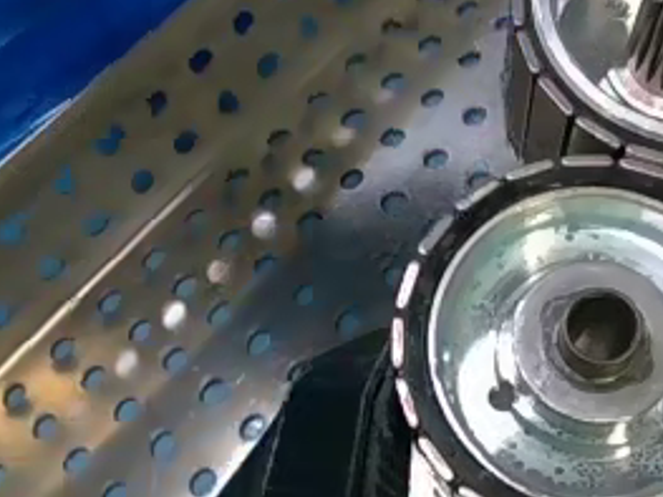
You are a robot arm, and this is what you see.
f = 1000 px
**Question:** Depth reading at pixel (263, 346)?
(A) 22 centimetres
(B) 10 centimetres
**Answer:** (A)

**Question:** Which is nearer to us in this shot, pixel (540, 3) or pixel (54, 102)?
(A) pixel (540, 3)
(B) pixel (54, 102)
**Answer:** (A)

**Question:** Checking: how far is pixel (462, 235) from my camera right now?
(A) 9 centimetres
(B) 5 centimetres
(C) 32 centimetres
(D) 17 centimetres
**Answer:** (A)

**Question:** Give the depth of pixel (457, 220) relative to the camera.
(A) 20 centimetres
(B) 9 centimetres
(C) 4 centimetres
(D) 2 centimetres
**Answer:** (B)

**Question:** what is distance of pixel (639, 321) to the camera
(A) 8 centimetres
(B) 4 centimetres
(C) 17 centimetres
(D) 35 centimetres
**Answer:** (A)

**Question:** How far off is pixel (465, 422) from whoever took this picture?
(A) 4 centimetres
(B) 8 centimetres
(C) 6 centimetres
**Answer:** (B)

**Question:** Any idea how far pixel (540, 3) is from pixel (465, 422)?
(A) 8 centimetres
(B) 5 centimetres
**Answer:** (B)

